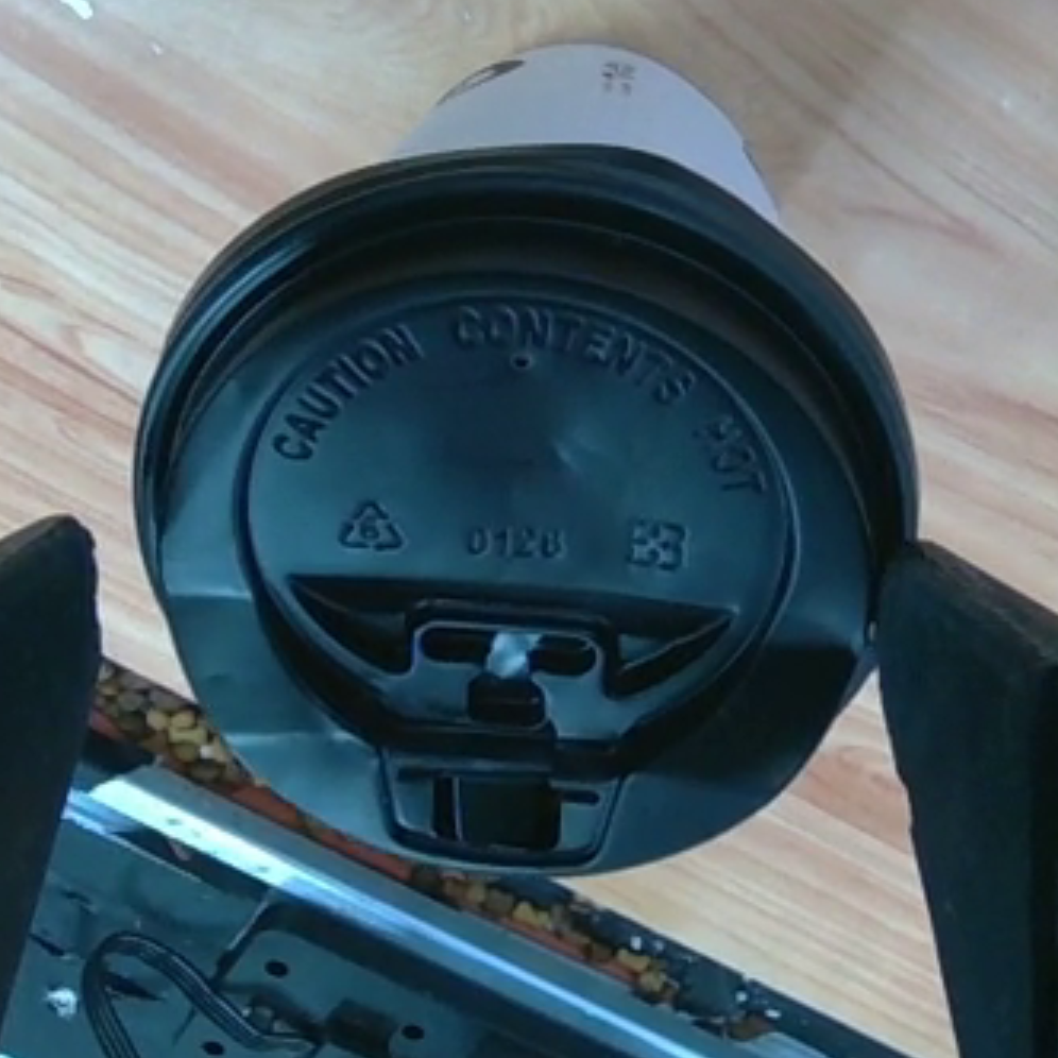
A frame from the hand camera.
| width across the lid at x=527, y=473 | 0.085 m |
